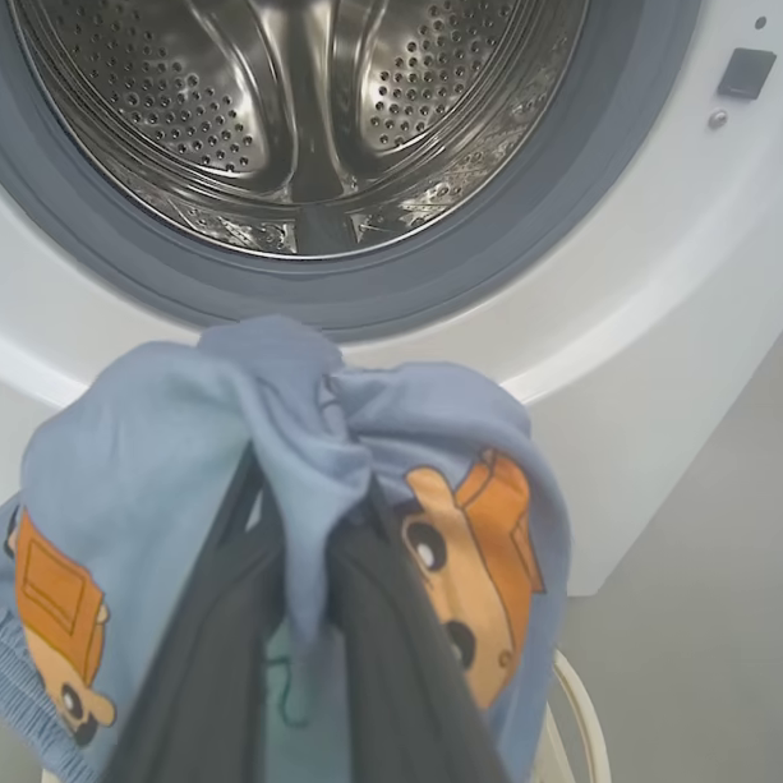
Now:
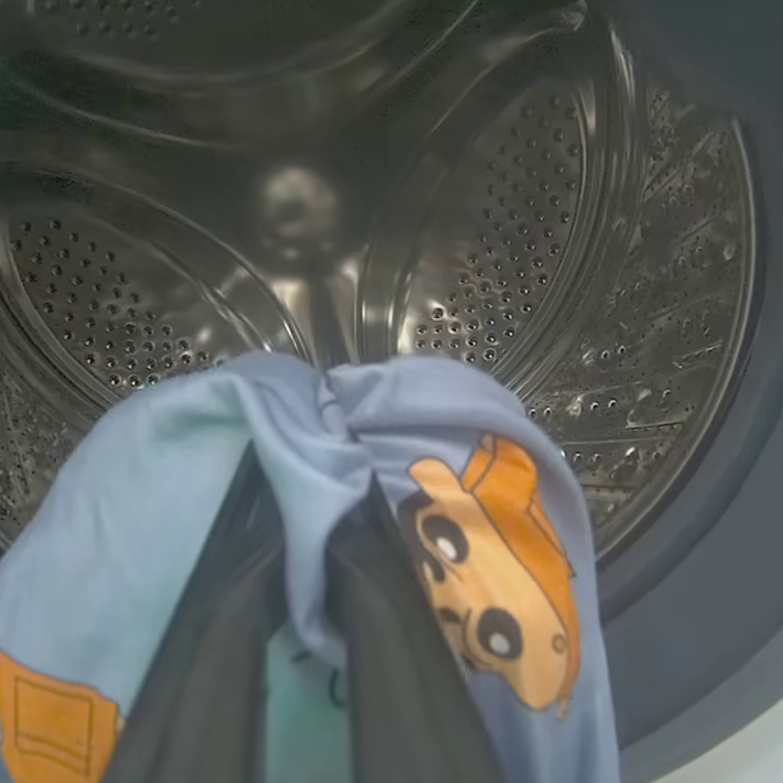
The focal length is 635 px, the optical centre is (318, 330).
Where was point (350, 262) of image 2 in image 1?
out of view
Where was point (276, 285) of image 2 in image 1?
[262, 13]
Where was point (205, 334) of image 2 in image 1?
[199, 51]
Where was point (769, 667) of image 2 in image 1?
[553, 206]
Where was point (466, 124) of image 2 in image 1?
out of view
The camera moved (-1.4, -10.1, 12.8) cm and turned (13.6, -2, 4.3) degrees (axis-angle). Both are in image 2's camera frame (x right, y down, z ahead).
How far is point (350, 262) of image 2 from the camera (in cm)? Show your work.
In image 1: out of view, so can't triangulate
Depth by eye ~ 44.8 cm
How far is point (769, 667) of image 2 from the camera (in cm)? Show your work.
In image 1: (553, 206)
Lens distortion: too large to triangulate
Depth by eye ~ 19.3 cm
